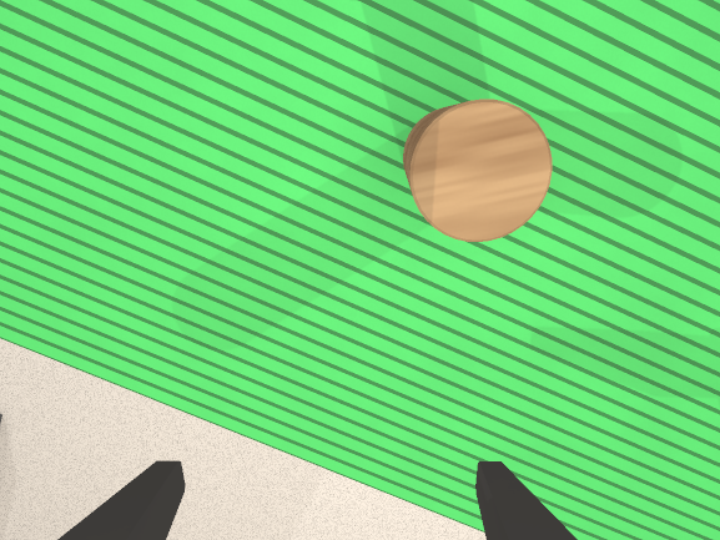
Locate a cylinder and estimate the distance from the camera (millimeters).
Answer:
[478, 168], 133 millimeters

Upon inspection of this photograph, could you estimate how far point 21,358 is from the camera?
51.47 inches

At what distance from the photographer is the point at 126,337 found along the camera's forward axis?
0.234m

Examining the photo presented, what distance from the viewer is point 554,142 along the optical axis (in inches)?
7.69

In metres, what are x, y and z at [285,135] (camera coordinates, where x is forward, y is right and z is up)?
(0.201, -0.031, 0.057)

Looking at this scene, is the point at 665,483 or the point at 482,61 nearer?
the point at 482,61

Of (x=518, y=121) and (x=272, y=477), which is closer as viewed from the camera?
(x=518, y=121)

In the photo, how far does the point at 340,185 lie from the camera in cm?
20.6

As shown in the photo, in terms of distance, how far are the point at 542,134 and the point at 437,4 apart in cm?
8.6

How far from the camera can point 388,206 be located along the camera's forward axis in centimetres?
20.7

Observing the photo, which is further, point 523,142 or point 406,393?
point 406,393

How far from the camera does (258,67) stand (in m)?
0.194

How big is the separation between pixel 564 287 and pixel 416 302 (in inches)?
2.65

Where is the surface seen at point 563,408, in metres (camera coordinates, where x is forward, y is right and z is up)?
(0.232, 0.101, -0.069)

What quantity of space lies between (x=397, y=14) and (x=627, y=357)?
18.3cm

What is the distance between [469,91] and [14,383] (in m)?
1.581

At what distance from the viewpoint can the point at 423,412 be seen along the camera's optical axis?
0.237 metres

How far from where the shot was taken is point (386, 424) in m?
0.241
